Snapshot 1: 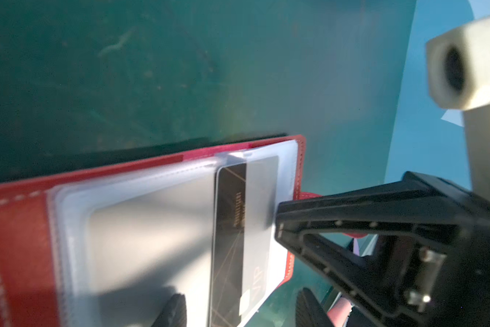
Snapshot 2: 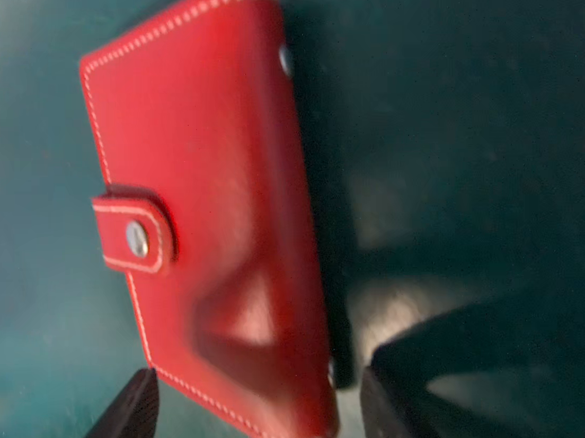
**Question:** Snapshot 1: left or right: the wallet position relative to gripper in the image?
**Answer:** left

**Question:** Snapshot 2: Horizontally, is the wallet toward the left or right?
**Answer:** left

